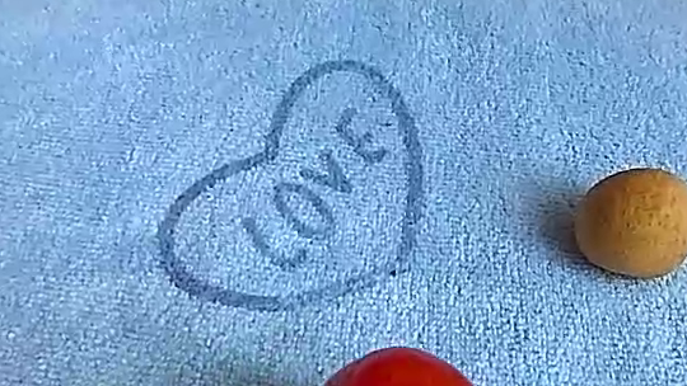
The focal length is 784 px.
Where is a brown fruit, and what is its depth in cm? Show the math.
Pixel: (639, 222)
Opposite edges: (636, 168), (636, 280)
Span in pixels = 280 - 168 = 112 px
Actual span ~ 2.5 cm
Depth = focal length * actual span / span in pixels = 784 * 2.5 / 112 = 17.5 cm
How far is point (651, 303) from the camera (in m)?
0.173
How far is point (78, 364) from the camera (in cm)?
14.8
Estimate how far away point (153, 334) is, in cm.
15.5
